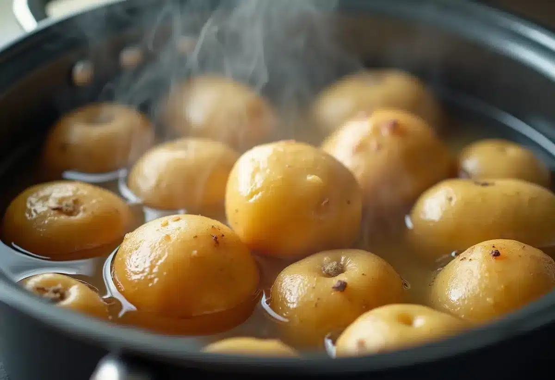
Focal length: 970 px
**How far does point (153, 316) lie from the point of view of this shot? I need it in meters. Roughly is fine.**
Estimated at 0.38 m.

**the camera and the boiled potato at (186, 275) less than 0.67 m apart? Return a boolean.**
true

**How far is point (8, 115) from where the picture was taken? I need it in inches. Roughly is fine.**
Looks like 19 in.

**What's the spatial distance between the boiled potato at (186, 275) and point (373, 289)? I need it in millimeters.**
73 mm or so.

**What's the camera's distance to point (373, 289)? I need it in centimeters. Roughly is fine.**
Maybe 38 cm.

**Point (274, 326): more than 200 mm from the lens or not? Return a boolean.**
true

